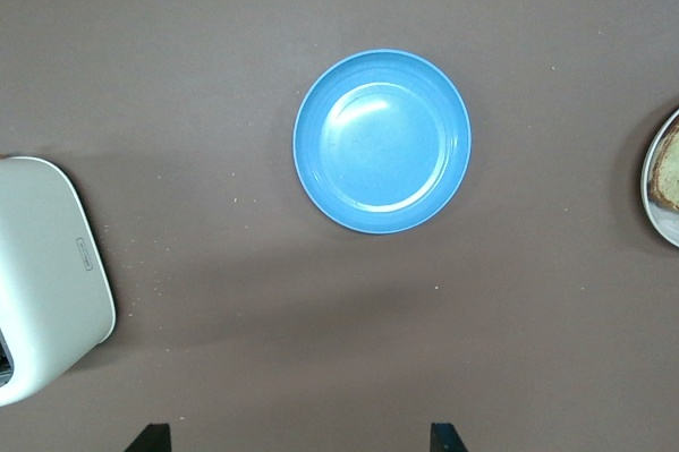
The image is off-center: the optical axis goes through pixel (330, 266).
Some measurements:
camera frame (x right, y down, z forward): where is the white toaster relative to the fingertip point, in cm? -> (-25.5, -3.5, 23.2)
